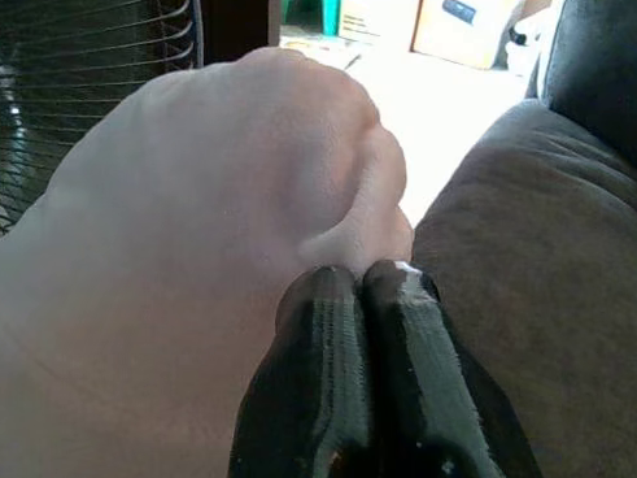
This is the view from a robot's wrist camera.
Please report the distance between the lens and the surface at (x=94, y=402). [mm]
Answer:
130 mm from the camera.
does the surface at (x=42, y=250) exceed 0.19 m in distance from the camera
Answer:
No.
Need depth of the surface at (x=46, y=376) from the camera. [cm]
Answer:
Somewhere near 13.6 cm.
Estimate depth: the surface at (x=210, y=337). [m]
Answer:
0.119 m, roughly.
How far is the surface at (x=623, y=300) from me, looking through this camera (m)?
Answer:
Close to 0.395 m.
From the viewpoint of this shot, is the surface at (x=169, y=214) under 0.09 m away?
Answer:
No.
